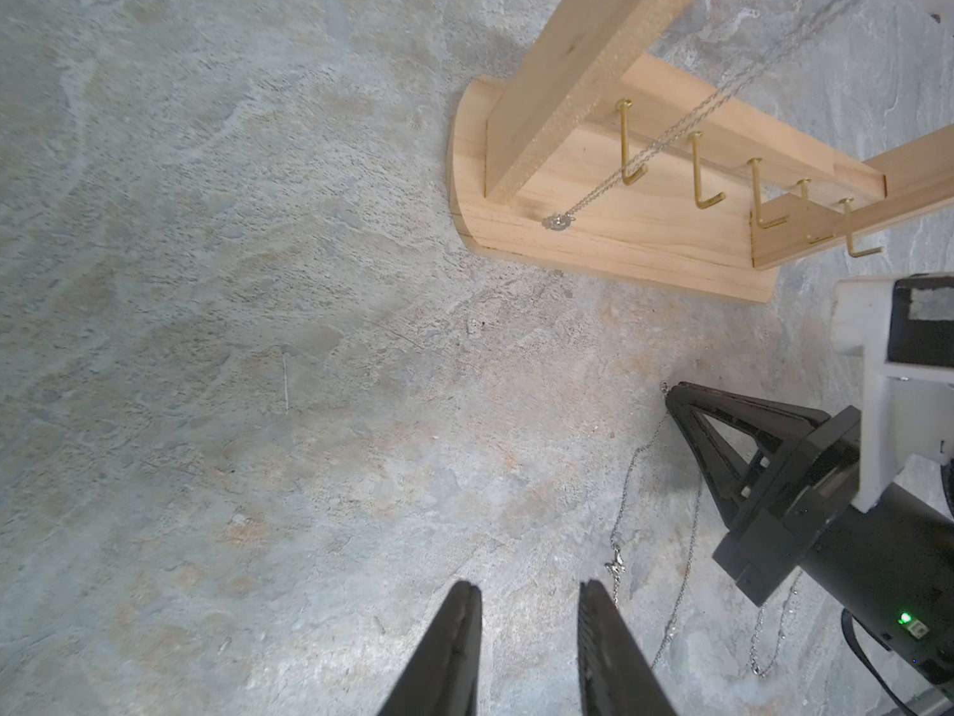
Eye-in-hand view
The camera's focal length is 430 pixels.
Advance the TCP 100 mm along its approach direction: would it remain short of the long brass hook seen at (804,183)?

Yep

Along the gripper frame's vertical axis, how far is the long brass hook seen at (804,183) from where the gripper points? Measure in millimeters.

Up 62 mm

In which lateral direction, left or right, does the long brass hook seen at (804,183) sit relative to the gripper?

Right

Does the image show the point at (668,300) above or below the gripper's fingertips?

Above

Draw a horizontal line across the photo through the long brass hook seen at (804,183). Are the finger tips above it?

Nope

